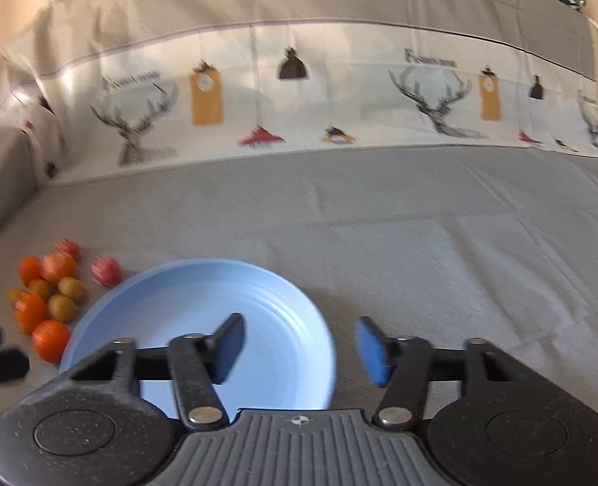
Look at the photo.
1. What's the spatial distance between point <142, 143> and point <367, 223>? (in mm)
Roughly 458 millimetres
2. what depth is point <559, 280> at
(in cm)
Roughly 25.9 centimetres
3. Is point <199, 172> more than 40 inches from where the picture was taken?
No
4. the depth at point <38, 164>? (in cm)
Roughly 43.3 centimetres
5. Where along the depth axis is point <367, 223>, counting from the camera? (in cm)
Roughly 35.0 centimetres
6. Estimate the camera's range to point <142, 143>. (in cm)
Roughly 54.9 centimetres
